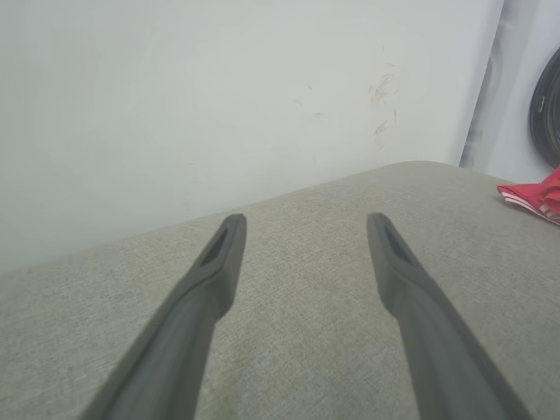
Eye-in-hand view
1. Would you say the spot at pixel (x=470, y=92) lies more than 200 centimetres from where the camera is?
no
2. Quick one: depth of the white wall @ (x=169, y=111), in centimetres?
The depth is 43.8 centimetres.
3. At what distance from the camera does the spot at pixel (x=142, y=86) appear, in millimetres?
Roughly 408 millimetres.
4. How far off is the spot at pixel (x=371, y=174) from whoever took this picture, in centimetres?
Depth: 48.0 centimetres.
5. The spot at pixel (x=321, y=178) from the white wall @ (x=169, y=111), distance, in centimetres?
They're about 33.2 centimetres apart.
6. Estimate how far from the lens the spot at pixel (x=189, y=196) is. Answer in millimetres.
The camera is 502 millimetres from the spot at pixel (x=189, y=196).
